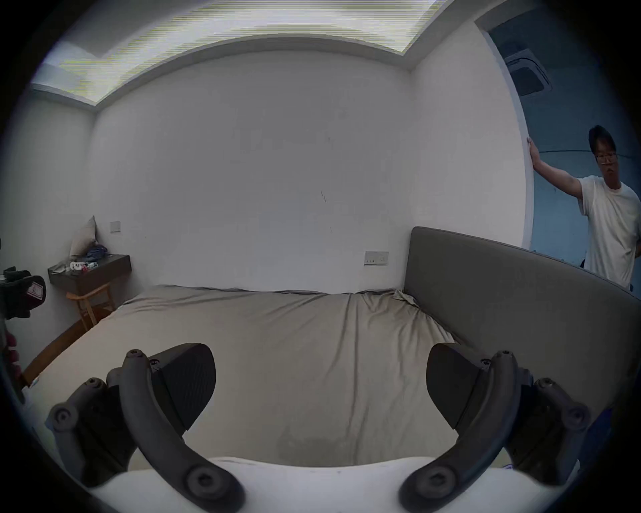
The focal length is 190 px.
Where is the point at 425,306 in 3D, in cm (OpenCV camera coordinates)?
(65.7, 30.8, 104.3)

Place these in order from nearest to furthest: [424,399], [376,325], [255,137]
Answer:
[424,399], [376,325], [255,137]

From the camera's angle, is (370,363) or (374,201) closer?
(370,363)

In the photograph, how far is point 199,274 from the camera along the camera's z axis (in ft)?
3.840

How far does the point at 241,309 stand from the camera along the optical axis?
1.008 metres

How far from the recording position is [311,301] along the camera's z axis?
1.178 meters

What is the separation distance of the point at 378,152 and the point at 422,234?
627mm

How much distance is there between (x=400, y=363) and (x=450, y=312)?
0.422 meters

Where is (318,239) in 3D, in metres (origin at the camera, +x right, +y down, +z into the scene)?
(-0.010, -0.113, 1.222)

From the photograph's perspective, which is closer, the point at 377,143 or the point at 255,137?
the point at 255,137

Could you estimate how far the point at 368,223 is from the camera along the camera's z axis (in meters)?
1.235

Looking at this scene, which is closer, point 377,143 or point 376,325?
point 376,325

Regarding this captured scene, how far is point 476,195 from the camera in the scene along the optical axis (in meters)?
0.707

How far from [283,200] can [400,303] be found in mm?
1011

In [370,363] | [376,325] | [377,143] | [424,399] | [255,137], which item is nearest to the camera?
[424,399]

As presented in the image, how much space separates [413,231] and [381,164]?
1.690 feet

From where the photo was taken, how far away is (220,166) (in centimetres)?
102.6

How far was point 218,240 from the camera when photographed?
113.7cm

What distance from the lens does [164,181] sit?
97.6 centimetres

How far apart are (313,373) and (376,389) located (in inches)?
9.02

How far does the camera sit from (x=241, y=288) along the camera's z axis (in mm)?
1231

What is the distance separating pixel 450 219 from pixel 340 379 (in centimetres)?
101.3

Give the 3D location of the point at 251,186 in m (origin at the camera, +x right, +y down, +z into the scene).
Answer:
(-0.434, -0.444, 1.088)
